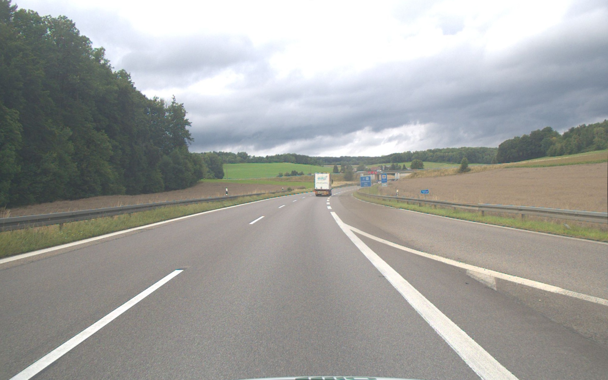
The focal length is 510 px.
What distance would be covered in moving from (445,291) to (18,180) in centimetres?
8132

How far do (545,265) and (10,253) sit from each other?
447 inches

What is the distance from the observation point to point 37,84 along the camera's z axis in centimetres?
7800

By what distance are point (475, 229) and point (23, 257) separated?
1477cm

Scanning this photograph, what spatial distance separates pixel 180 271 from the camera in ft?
30.6

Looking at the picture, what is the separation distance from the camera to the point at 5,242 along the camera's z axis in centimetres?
1117

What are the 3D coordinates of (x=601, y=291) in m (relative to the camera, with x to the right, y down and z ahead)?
(4.38, 1.49, 7.66)

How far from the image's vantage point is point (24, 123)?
78.3 m

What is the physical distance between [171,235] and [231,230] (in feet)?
8.44

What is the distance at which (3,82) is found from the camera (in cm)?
7150

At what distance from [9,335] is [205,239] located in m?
9.79

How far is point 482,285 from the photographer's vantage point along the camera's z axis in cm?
826

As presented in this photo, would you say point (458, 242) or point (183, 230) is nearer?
point (458, 242)

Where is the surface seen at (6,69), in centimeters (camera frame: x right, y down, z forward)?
(-4160, -1539, 7031)

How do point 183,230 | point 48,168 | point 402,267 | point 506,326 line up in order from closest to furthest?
point 506,326 → point 402,267 → point 183,230 → point 48,168

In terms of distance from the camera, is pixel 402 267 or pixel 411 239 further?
pixel 411 239

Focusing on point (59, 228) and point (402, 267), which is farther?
point (59, 228)

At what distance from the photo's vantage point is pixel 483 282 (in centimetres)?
840

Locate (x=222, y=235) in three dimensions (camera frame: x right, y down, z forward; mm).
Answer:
(-2741, 1467, 16195)

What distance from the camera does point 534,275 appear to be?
9.00 meters

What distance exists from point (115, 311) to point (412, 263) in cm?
623

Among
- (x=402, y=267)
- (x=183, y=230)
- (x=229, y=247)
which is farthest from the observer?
(x=183, y=230)

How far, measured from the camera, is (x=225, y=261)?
10.4 meters
